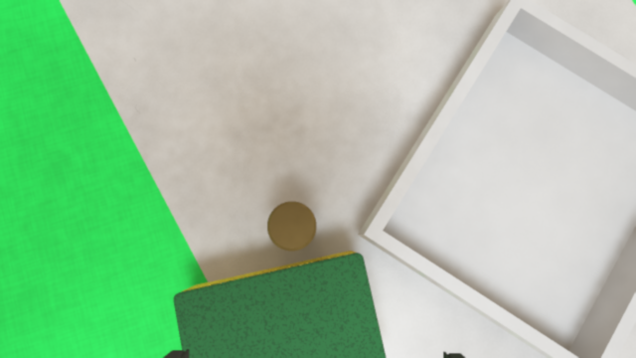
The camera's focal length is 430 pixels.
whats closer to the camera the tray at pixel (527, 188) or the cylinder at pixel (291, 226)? the cylinder
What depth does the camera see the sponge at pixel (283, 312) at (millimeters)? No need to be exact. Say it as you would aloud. two hundred twenty-two millimetres
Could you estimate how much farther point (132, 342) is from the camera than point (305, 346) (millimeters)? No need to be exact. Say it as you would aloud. thirty-four millimetres
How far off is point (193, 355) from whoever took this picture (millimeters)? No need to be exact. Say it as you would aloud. two hundred eighteen millimetres
